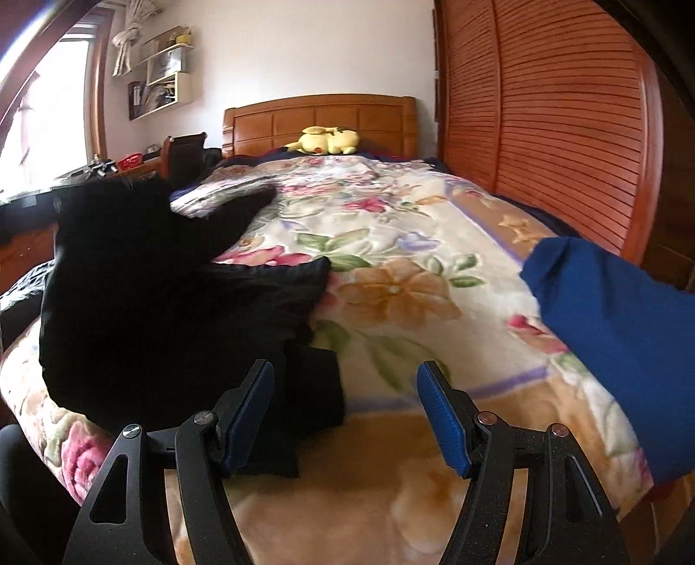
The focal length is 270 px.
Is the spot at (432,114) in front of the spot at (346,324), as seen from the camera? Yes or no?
no

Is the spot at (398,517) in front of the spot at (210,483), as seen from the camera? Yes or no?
no

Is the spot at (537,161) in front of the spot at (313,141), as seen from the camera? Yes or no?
yes

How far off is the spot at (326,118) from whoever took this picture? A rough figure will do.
65 inches

